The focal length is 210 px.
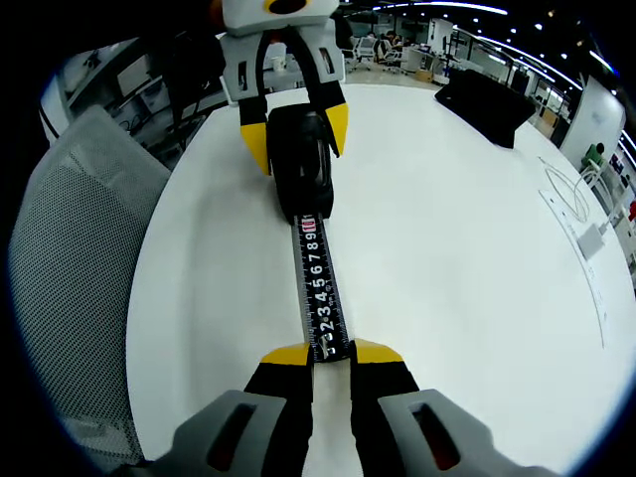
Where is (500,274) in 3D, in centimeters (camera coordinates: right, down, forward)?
(16.1, 2.8, 14.4)

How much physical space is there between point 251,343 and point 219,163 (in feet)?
0.773

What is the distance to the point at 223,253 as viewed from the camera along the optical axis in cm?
16.8

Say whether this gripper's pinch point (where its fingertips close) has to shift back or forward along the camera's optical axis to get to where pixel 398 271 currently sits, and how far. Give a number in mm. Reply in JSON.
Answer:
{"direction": "forward", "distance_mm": 28}

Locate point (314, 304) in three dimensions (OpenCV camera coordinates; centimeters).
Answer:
(-0.7, 3.8, 12.9)

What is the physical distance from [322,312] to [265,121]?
0.149m

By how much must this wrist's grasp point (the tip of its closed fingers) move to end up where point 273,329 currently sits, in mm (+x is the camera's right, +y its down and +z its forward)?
(-40, -4, 8)

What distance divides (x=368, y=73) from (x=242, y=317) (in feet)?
15.613

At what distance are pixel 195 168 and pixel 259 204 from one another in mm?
152

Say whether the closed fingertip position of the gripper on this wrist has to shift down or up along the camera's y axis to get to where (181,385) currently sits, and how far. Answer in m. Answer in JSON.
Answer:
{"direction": "down", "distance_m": 0.045}

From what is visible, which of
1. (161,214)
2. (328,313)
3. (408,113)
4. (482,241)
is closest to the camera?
(328,313)

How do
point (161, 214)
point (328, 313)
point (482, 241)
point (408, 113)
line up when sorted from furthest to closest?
1. point (408, 113)
2. point (161, 214)
3. point (482, 241)
4. point (328, 313)

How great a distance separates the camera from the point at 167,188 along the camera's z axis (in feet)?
0.757

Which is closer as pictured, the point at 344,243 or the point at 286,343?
the point at 286,343

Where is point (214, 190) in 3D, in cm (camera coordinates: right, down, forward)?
(-13.0, -6.3, 21.5)

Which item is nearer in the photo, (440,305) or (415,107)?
(440,305)

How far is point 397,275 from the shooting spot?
152 millimetres

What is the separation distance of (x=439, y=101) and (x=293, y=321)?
22.13 inches

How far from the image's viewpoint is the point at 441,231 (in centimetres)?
17.2

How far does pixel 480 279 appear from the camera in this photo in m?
0.144

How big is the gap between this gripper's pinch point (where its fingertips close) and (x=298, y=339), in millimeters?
23

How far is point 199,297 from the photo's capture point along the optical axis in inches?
5.74

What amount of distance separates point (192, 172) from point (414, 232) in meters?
0.291

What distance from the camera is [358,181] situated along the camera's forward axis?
21.0 centimetres

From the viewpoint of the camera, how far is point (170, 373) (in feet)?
0.358

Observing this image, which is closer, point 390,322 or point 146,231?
point 390,322

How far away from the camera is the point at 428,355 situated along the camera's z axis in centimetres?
11.8
